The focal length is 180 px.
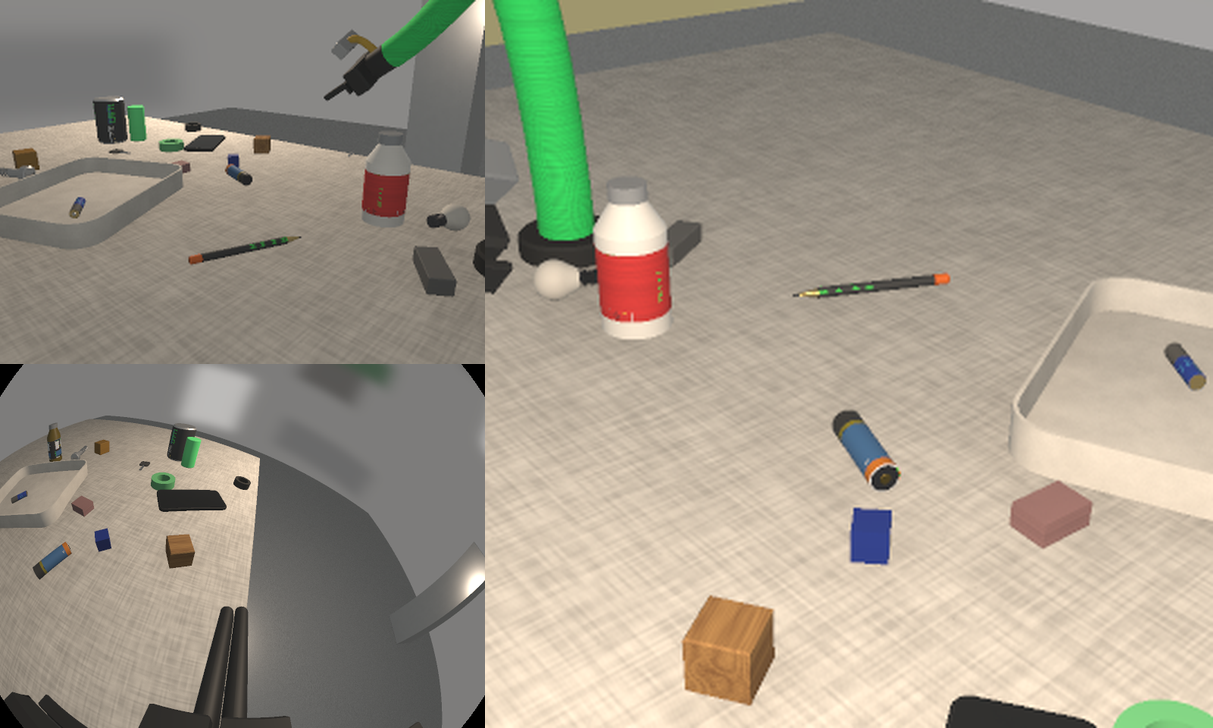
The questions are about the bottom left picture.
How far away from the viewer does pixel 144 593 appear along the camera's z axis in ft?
0.658

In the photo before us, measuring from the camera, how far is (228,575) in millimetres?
272

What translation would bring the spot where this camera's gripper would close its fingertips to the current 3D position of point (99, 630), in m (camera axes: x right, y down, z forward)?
(-0.162, 0.058, 0.043)

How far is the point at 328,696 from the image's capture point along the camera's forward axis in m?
0.801

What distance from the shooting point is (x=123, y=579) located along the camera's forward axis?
0.652 feet

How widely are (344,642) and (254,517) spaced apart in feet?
4.663

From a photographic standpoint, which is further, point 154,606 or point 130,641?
point 154,606

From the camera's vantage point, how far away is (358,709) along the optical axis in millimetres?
739

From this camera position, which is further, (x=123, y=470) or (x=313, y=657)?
(x=313, y=657)

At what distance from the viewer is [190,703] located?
0.432 feet

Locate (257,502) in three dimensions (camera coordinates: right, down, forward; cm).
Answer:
(19.1, -53.6, 212.9)

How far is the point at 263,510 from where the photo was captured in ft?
6.678

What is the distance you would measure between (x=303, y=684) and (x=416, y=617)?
166.7 cm

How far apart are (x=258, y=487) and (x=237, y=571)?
2364mm

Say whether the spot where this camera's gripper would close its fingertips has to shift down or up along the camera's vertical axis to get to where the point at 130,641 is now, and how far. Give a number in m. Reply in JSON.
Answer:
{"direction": "down", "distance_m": 0.068}

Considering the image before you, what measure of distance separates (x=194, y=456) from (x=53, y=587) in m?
0.456

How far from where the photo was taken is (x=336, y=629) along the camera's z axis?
4.057 ft

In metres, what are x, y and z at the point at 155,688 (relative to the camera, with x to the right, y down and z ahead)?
(-0.093, 0.152, 0.129)

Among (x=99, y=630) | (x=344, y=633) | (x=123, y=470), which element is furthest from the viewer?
(x=344, y=633)

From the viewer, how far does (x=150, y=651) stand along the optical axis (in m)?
0.156

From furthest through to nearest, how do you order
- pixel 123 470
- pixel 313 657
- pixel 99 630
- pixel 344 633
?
pixel 344 633, pixel 313 657, pixel 123 470, pixel 99 630

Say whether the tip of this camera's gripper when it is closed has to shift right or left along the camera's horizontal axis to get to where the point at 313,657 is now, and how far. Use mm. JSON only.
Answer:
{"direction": "right", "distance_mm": 501}

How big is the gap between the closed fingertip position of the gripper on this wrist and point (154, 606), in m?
0.147

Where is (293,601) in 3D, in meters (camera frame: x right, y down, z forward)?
(0.396, 0.432, 1.289)

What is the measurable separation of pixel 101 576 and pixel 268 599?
115.9 cm

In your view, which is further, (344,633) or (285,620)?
(344,633)

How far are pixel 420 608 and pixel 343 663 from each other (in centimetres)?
127.8
